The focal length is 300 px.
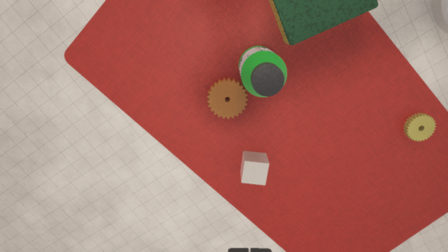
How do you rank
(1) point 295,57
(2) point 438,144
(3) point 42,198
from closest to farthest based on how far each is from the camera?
(1) point 295,57
(2) point 438,144
(3) point 42,198

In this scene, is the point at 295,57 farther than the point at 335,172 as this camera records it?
No

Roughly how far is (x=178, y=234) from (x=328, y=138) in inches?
10.11

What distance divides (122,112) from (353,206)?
34.5 cm

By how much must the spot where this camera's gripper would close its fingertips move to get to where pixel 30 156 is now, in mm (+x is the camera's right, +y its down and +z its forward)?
(-272, -13, 281)

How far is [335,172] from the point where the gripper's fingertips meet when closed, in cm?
31.9

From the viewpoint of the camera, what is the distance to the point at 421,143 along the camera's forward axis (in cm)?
39.9

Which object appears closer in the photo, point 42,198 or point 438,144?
point 438,144

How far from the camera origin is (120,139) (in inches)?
15.75

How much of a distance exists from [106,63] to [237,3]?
17.1 cm

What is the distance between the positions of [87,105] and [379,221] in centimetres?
43.5

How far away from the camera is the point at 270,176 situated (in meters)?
0.417

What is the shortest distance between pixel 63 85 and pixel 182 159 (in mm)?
176

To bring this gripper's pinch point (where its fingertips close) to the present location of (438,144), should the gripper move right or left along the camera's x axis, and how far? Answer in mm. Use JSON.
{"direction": "right", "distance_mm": 272}

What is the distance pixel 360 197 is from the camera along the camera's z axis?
0.427 metres

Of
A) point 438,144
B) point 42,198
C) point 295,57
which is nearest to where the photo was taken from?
point 295,57

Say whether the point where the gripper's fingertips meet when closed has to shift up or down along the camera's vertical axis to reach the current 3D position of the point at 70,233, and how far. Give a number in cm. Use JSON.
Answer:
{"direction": "down", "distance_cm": 10.6}

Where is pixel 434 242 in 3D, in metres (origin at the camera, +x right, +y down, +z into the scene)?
(0.315, 0.174, 0.453)

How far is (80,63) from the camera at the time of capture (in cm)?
36.6

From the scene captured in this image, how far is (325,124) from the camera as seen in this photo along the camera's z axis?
15.40 inches

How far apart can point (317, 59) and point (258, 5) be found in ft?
0.311

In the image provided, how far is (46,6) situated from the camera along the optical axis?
1.135 ft

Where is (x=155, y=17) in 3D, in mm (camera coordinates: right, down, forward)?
(-79, -125, 349)

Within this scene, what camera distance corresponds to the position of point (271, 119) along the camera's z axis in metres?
0.389

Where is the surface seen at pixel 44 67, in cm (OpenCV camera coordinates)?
(-21.8, -7.2, 36.9)

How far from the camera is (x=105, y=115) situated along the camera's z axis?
389 millimetres

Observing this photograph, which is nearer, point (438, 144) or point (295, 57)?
point (295, 57)
